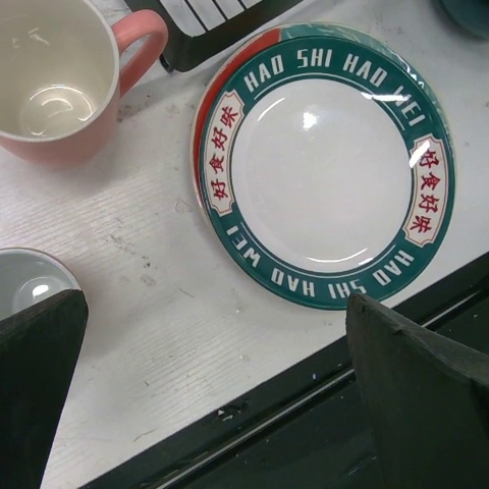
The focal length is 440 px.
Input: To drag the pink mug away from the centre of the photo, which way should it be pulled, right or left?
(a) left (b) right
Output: (a) left
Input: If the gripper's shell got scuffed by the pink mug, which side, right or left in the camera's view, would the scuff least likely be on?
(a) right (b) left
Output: (a) right
